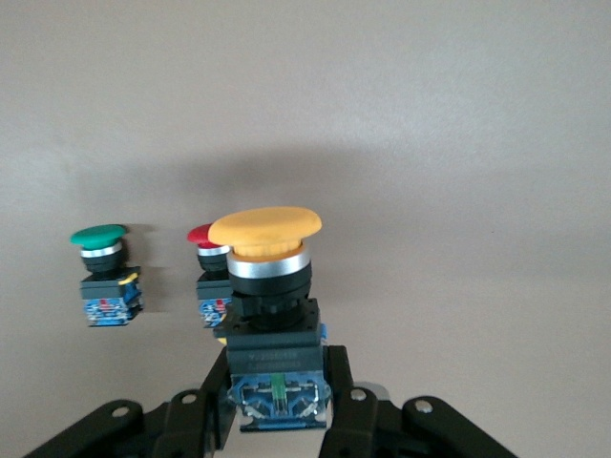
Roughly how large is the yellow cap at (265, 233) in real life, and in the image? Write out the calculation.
Actual size ~ 3.8 cm
Edges: (211, 240), (321, 227)
Apparent size = sqrt((321 - 211)**2 + (240 - 227)**2) = 111 px
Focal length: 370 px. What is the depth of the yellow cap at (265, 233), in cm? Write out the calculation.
Distance = focal length * actual size / apparent size = 370 * 3.8 / 111 = 12.7 cm
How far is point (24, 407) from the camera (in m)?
0.361
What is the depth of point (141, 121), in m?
0.286
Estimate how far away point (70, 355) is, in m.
0.343
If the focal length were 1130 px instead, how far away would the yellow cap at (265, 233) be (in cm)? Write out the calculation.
Distance = focal length * actual size / apparent size = 1130 * 3.8 / 111 = 38.7 cm
